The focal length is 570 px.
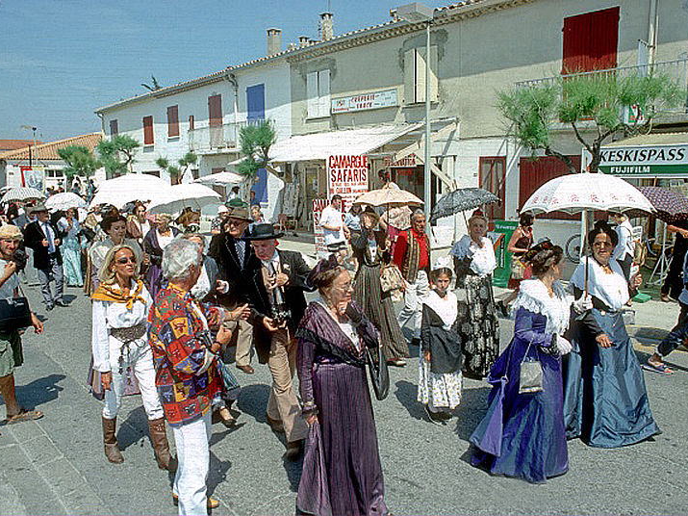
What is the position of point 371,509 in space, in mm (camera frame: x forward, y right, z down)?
(3401, 165, 1496)

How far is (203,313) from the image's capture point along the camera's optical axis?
11.2ft

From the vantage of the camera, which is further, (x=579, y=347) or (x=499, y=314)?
(x=499, y=314)

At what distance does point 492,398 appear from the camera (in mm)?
4369

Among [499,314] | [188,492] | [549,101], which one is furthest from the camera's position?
[549,101]

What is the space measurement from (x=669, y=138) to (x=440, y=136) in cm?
727

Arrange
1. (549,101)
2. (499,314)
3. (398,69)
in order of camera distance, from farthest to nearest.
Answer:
1. (398,69)
2. (549,101)
3. (499,314)

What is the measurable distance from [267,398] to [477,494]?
2477mm

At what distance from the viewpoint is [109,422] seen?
4272mm

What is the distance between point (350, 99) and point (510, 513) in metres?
18.2

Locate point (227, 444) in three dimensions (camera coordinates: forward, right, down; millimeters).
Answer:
(4637, -949, 1517)

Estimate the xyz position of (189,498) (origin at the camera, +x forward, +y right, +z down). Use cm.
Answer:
(317, -87, 134)

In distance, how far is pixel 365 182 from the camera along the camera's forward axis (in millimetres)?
13983

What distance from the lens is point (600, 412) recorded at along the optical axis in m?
4.55

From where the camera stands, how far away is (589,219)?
12.4 meters

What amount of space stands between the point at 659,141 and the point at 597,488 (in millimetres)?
8638

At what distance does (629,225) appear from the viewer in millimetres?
9200

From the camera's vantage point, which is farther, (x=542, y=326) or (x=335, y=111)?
(x=335, y=111)

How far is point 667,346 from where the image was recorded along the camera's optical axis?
6374 millimetres

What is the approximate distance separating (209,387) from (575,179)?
3915 millimetres

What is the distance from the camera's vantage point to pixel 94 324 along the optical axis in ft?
13.2

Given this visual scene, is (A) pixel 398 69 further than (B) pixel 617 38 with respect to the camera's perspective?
Yes

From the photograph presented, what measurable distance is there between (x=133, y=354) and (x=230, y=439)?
1.17 metres
